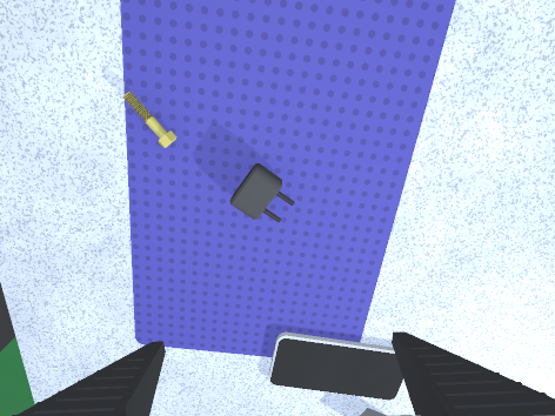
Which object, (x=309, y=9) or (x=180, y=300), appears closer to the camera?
(x=309, y=9)

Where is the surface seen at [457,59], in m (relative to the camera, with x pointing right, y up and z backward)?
(0.133, 0.110, -0.256)

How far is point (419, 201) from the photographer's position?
0.976ft

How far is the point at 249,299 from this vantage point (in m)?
0.336

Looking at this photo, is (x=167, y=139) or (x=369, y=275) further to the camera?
(x=369, y=275)

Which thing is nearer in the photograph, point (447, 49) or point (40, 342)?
point (447, 49)

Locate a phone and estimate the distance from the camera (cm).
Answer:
(335, 367), 35.7 cm

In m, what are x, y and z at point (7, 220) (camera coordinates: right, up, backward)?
(-0.240, -0.011, -0.307)

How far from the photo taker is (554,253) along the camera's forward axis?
0.315 metres

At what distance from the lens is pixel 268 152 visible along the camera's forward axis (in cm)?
28.2

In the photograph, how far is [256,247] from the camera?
31.5 centimetres

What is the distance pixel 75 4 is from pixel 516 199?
376 millimetres

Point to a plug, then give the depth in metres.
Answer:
[259,193], 0.273 metres

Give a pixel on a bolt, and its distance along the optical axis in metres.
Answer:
(151,120), 0.264 metres

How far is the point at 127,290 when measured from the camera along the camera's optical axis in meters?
0.334

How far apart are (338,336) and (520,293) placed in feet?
0.595

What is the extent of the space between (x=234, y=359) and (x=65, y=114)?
11.02 inches

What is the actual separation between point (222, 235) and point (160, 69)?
0.470 feet

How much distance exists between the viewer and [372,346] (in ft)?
1.154

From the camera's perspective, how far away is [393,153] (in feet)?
0.924
